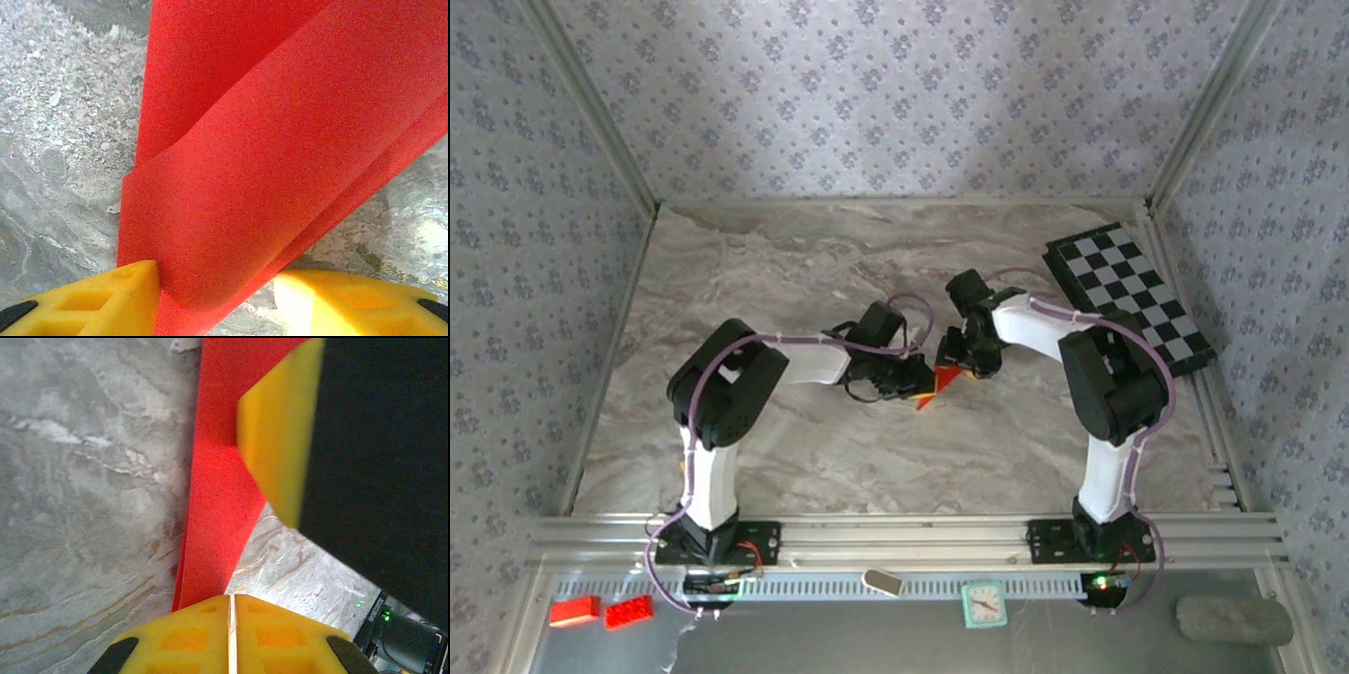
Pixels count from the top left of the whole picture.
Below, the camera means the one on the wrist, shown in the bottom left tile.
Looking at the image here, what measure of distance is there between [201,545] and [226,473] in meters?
0.023

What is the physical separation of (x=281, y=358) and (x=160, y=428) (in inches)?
1.92

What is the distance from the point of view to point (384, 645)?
332 mm

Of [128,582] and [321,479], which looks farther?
[128,582]

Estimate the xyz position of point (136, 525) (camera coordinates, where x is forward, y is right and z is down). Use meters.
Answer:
(0.071, -0.023, 0.005)

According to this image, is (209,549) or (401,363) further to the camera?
(209,549)

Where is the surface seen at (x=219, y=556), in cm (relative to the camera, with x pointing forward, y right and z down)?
(9.3, -0.2, 1.7)

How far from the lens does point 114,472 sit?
63mm

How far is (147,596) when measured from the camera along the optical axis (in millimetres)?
79

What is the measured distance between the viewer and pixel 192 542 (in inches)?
3.28

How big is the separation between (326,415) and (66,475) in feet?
0.168

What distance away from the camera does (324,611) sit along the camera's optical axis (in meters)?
0.204

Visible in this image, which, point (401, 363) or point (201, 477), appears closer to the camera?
point (401, 363)

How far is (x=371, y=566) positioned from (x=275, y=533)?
3.00 inches

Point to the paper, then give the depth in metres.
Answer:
(217, 492), 0.085 metres

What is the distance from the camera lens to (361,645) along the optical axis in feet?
1.043

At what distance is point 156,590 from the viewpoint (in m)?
0.081

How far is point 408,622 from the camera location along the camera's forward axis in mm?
331
